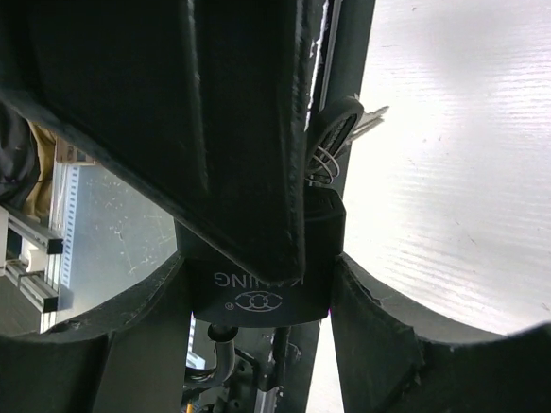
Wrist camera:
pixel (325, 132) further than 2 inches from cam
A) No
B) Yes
B)
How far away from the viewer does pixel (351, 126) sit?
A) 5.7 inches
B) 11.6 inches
A)
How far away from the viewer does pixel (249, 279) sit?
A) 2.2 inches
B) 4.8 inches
B)
